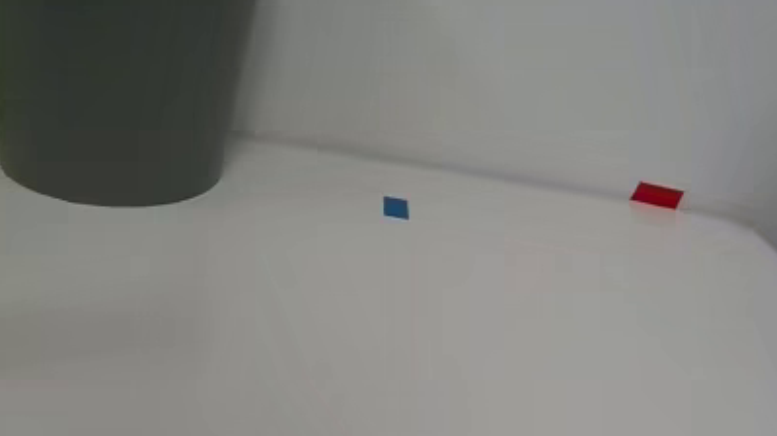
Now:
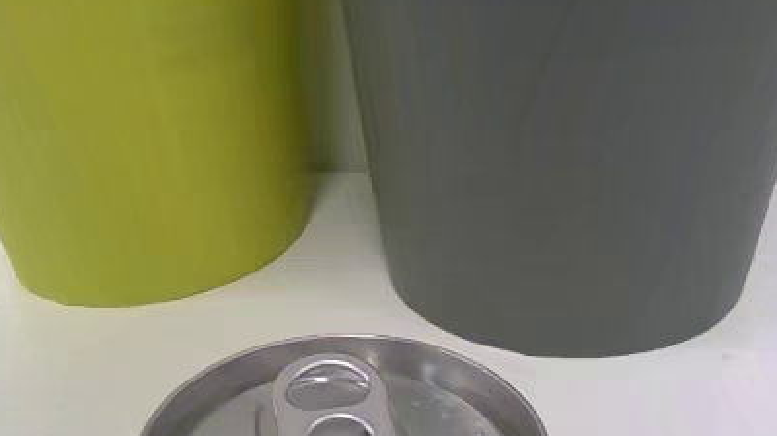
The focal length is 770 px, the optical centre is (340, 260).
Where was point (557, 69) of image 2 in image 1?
[79, 34]
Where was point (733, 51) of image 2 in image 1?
[173, 41]
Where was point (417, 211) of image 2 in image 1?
[8, 108]
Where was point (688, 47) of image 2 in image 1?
[147, 35]
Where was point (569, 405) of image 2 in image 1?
[82, 223]
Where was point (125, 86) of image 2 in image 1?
out of view
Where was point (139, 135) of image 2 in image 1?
out of view
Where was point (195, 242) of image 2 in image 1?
out of view
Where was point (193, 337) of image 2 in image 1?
out of view
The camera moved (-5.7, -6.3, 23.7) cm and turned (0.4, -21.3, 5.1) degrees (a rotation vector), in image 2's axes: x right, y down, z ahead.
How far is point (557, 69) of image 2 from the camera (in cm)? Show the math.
Same point in image 1: (79, 34)
Lens distortion: small
Without the rotation = (79, 34) rotated by (-0.4, 21.3, -5.1) degrees = (357, 63)
Parallax in x = 357 - 557 = -200 px
Pixels from centre = 357 - 340 = 17 px
Depth = (focal length * move right - pixels from centre * move ahead) / parallax = (770 * (-5.7) - 17 * 23.7) / (-200) = (-4389 - 402.9) / (-200) = -4791.9 / (-200) = 24.0 cm
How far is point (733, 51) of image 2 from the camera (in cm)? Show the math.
Same point in image 1: (173, 41)
Lens distortion: small
Without the rotation = (173, 41) rotated by (-0.4, 21.3, -5.1) degrees = (444, 53)
Parallax in x = 444 - 733 = -289 px
Pixels from centre = 444 - 340 = 104 px
Depth = (focal length * move right - pixels from centre * move ahead) / parallax = (770 * (-5.7) - 104 * 23.7) / (-289) = (-4389 - 2464.8) / (-289) = -6853.8 / (-289) = 23.7 cm
